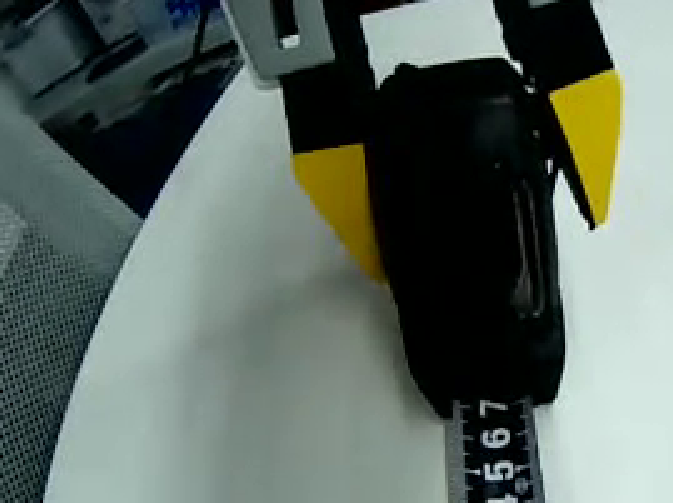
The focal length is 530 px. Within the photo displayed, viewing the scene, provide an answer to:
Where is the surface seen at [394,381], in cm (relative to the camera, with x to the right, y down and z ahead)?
(1.8, 4.3, 17.1)

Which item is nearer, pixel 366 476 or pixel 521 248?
pixel 521 248

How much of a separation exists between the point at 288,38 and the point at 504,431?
12.4 cm

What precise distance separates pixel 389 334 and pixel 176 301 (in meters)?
0.116

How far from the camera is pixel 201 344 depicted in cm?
22.0

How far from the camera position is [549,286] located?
12.5 cm

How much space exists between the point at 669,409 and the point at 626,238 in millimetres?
76

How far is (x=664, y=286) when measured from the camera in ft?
0.519

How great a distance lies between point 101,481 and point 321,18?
18.3cm

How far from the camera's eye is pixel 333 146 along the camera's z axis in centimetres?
14.6

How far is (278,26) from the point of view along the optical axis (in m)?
0.137

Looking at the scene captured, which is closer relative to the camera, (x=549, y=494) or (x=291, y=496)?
(x=549, y=494)

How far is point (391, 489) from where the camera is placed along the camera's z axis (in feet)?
0.471

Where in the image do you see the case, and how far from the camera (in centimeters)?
(474, 251), 12.2 centimeters

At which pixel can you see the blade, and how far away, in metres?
[504, 494], 0.121 metres

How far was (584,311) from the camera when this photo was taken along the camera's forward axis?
0.164 m

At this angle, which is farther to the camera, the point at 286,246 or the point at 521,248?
the point at 286,246

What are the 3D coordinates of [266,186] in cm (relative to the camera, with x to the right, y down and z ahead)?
(-4.0, -3.6, 29.6)

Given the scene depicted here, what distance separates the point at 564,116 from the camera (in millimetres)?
128
